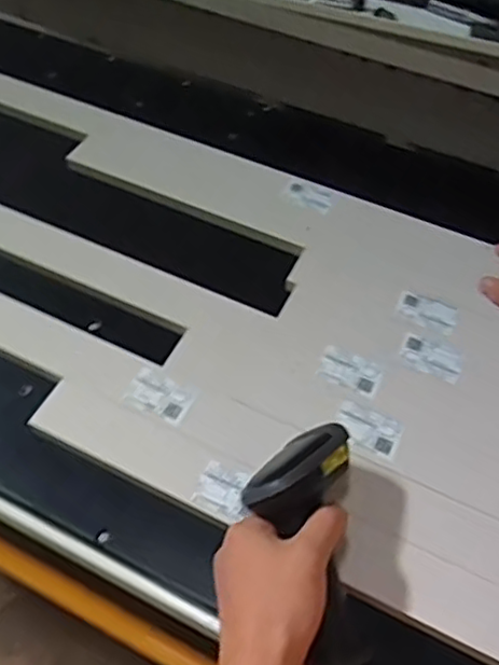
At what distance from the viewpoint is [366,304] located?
0.69 meters

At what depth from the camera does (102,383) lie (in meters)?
0.61

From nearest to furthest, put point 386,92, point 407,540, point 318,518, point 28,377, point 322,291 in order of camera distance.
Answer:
point 318,518 → point 407,540 → point 28,377 → point 322,291 → point 386,92

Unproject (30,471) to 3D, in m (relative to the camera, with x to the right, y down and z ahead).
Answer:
(-0.187, 0.117, 0.590)

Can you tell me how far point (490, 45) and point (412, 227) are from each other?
0.22 m

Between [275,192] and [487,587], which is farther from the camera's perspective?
[275,192]

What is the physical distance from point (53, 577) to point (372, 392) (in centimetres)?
38.8

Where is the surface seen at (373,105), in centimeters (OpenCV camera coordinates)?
(20.1, -36.9, 106.9)

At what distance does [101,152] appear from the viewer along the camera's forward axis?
0.81 metres

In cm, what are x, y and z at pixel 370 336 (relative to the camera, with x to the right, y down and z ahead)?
(11.8, 0.3, 66.4)

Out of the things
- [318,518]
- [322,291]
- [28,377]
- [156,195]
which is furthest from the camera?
[156,195]

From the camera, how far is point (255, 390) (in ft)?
2.04

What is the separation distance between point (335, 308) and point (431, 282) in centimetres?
10.7

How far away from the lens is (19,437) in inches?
23.48

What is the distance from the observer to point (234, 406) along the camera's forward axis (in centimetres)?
61.3

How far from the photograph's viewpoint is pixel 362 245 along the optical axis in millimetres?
734

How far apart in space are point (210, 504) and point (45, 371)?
7.76 inches

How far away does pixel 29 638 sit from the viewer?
4.830 ft

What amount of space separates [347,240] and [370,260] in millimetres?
36

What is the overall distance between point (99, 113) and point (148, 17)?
0.47 meters

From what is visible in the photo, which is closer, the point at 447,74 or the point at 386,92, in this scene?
the point at 447,74

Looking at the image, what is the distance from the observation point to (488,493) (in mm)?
572
